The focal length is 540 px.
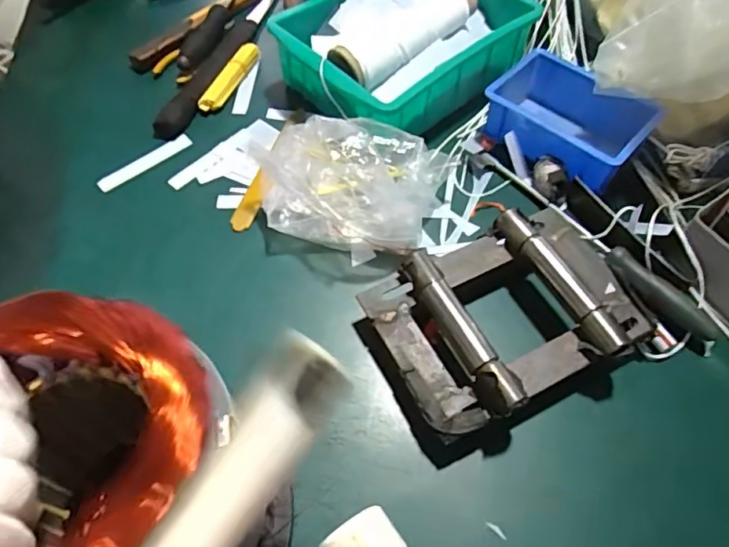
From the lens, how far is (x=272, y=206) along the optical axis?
0.483m

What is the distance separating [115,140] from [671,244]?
21.07 inches

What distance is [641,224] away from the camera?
0.483m

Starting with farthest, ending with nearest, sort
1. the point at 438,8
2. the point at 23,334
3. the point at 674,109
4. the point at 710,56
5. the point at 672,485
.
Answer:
the point at 438,8 > the point at 674,109 > the point at 710,56 > the point at 672,485 > the point at 23,334

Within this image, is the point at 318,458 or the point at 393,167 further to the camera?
the point at 393,167

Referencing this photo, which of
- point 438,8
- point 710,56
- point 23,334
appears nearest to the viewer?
point 23,334

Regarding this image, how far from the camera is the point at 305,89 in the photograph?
0.573 metres

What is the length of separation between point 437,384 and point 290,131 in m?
0.234

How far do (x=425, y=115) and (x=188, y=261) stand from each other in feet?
0.889

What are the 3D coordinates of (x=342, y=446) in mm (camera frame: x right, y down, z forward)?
(-16, 127, 396)

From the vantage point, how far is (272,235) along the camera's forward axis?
484 mm

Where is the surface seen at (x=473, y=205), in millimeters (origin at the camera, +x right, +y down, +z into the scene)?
(103, -64, 514)

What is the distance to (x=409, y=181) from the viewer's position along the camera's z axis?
1.586ft

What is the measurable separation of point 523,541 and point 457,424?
91mm

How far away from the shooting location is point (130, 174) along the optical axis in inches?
20.97

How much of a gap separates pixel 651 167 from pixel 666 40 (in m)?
0.115

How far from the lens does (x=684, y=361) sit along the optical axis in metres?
0.430

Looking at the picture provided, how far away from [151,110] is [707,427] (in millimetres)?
581

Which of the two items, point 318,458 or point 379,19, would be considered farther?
point 379,19

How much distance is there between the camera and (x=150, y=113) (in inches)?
22.42

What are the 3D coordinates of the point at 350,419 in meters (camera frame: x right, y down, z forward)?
(-0.010, 0.109, 0.407)

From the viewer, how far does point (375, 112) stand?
48.2 centimetres
